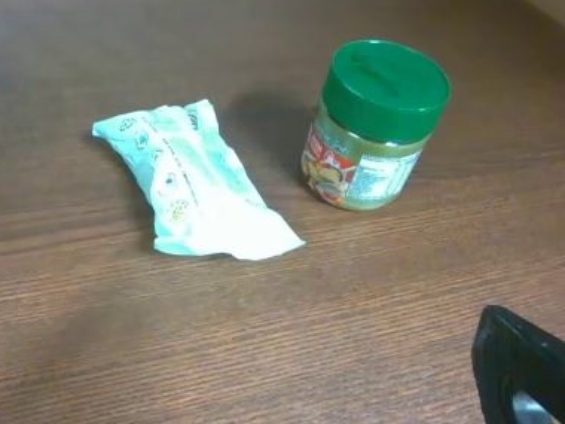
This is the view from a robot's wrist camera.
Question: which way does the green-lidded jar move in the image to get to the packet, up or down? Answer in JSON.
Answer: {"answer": "down"}

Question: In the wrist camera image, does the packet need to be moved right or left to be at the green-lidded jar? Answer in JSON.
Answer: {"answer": "right"}

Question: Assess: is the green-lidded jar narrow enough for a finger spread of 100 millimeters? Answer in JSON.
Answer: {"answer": true}

